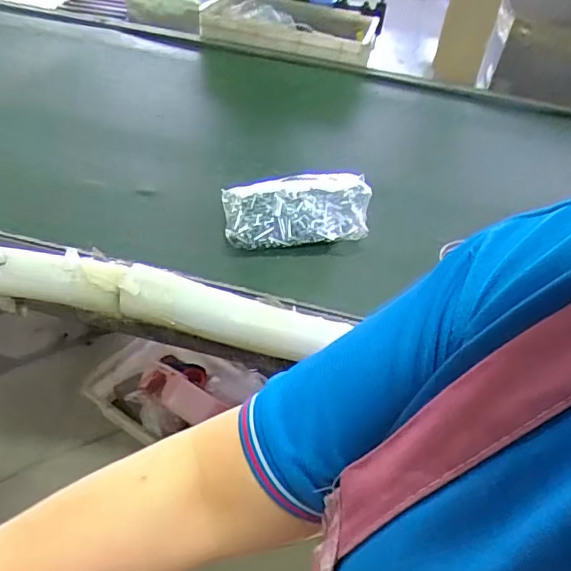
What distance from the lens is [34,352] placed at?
2057mm

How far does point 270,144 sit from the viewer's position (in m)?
1.525

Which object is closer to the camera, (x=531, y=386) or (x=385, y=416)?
(x=531, y=386)

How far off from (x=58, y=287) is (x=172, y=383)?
0.866 m

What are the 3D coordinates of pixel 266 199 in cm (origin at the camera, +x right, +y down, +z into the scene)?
(-3.4, -15.7, 98.5)

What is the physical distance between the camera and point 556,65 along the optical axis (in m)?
1.694

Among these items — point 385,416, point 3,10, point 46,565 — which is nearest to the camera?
point 385,416

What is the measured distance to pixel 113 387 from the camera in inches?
68.95

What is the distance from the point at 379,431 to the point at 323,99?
4.662 ft

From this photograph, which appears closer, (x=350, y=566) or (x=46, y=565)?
(x=350, y=566)

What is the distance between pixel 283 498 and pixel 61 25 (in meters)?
1.882

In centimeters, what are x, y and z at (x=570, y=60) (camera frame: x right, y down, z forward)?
(87.4, -69.1, 166.3)

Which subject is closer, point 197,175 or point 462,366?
point 462,366

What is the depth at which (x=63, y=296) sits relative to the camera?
81.6 centimetres

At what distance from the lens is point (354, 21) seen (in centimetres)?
198.3

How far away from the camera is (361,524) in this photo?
229 mm

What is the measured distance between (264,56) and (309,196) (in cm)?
85.4

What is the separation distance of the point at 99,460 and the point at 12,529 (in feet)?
4.690

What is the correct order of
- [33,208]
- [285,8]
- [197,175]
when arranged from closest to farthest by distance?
[33,208], [197,175], [285,8]

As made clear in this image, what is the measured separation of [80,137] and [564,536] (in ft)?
4.217

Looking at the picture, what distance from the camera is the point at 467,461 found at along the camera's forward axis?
8.21 inches

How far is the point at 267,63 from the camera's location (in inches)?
63.94

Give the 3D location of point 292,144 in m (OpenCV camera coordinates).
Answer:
(0.021, -0.400, 1.542)
